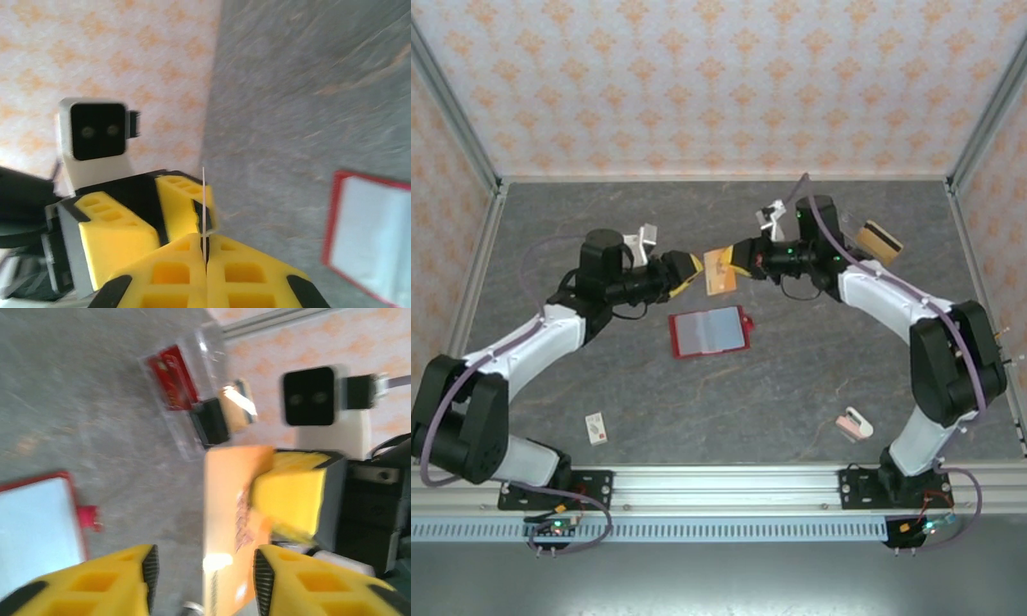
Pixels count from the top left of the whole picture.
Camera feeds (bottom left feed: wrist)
the dark-red block seen at (173, 369) above/below tool axis (wrist cam) ... up by 3.5 centimeters
the card seen at (228, 519) ahead of fingertips along the tool axis ... 2.4 centimeters
range to the dark-red block seen at (173, 369) ... 36.4 centimeters
